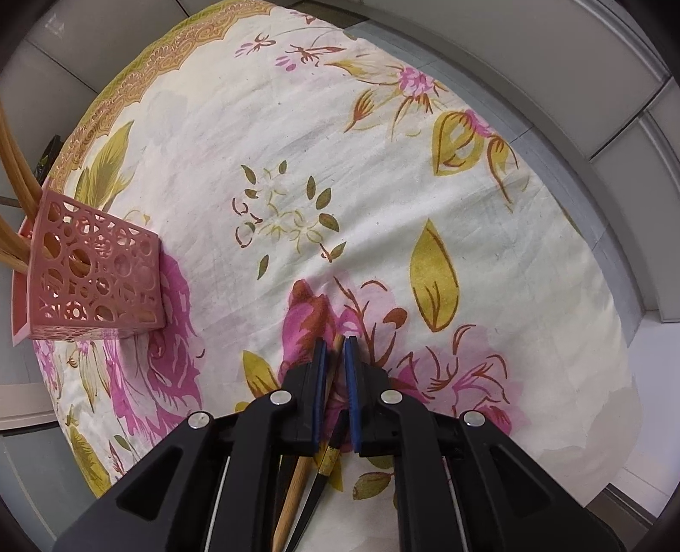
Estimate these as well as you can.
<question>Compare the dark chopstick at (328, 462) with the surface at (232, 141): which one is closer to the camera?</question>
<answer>the dark chopstick at (328, 462)</answer>
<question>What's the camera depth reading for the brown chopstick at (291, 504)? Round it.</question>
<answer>0.11 m</answer>
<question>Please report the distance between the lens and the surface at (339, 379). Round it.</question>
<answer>0.12 m</answer>
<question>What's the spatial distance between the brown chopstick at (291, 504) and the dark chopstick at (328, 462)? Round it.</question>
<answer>0.04 m</answer>
